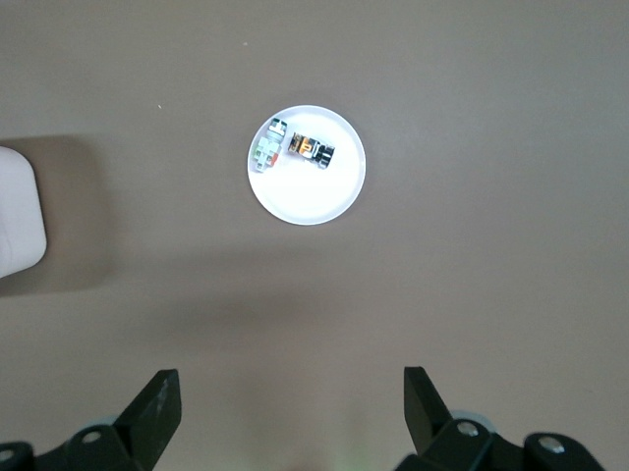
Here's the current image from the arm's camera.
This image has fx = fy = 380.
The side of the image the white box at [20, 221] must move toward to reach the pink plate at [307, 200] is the right.
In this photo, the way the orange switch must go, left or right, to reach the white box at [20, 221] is left.
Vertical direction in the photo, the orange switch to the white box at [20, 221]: down.
